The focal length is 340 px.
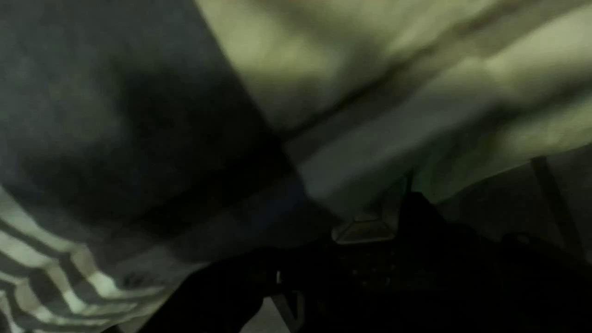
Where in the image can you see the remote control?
(365,229)

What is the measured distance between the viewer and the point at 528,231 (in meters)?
0.235

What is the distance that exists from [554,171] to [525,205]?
28 millimetres

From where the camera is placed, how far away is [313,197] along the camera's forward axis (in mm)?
134

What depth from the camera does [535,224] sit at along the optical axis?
0.762 feet

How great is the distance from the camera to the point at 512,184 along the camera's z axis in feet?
0.747

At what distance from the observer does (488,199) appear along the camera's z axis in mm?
234

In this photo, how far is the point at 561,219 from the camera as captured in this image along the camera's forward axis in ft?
0.748

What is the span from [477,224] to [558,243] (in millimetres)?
54

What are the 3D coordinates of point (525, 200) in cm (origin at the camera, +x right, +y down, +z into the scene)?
(15.3, 2.2, 22.8)

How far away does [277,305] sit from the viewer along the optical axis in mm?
282

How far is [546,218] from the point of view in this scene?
22.9 cm

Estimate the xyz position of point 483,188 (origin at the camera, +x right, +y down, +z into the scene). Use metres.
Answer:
(0.127, 0.014, 0.233)

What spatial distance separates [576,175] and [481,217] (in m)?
0.061
